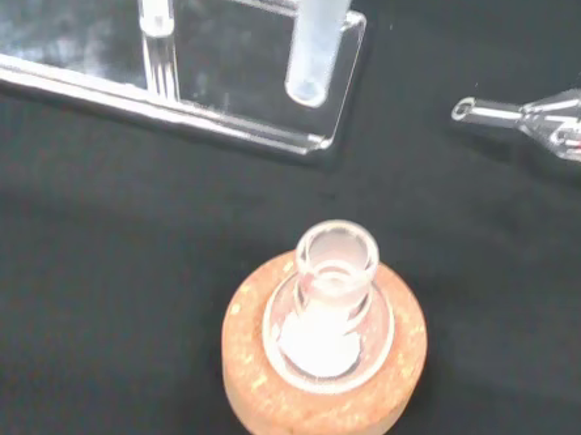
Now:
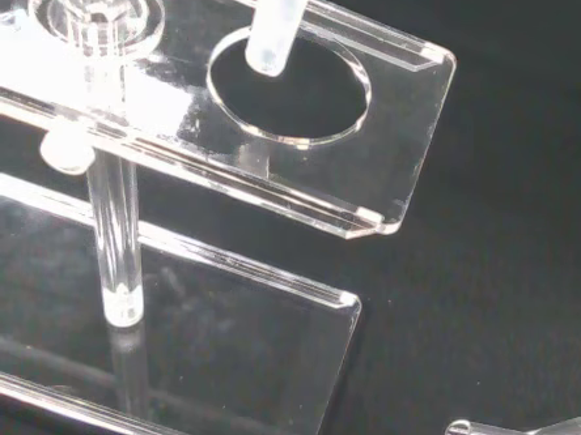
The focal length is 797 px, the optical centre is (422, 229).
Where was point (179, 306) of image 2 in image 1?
[204, 23]
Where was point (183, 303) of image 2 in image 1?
[208, 21]
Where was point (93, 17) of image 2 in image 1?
out of view
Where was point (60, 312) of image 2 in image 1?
[100, 26]
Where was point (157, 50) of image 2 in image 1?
out of view
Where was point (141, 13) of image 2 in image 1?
out of view
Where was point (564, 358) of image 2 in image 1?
[551, 64]
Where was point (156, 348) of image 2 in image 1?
[189, 53]
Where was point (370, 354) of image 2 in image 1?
[379, 61]
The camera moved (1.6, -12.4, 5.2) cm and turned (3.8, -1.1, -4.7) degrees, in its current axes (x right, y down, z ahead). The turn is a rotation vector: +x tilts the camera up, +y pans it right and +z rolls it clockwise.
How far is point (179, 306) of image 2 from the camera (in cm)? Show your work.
Match in image 1: (204, 23)
Lens distortion: small
Without the rotation = (204, 23) rotated by (-3.8, 1.1, 4.7) degrees = (239, 63)
Disparity in y = 63 - 306 = -243 px
Pixels from centre = 63 - 229 = -166 px
Depth = (focal length * move down - pixels from centre * move ahead) / disparity = (797 * (-12.4) - (-166) * 5.2) / (-243) = (-9882.8 - (-863.2)) / (-243) = -9019.6 / (-243) = 37.1 cm
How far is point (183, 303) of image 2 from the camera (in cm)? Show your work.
Match in image 1: (208, 21)
Lens distortion: small
Without the rotation = (208, 21) rotated by (-3.8, 1.1, 4.7) degrees = (243, 62)
Disparity in y = 62 - 303 = -241 px
Pixels from centre = 62 - 229 = -167 px
Depth = (focal length * move down - pixels from centre * move ahead) / disparity = (797 * (-12.4) - (-167) * 5.2) / (-241) = (-9882.8 - (-868.4)) / (-241) = -9014.4 / (-241) = 37.4 cm
